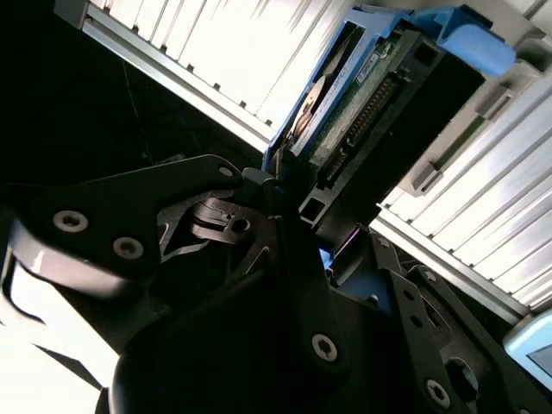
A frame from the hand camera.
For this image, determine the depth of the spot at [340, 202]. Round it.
About 13 centimeters
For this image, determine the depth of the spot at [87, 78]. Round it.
About 133 centimeters
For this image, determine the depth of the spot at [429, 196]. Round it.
About 46 centimeters
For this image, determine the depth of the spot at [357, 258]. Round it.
About 13 centimeters
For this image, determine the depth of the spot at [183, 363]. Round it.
About 6 centimeters
